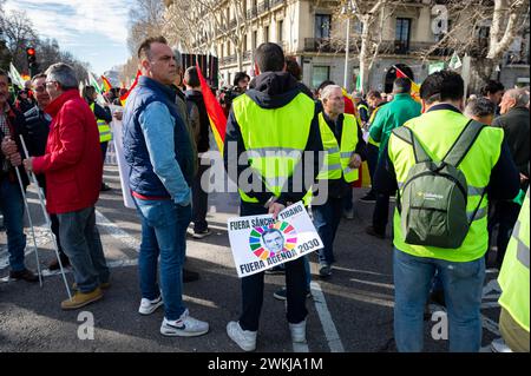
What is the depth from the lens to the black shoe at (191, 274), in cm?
409.8
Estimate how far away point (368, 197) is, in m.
7.375
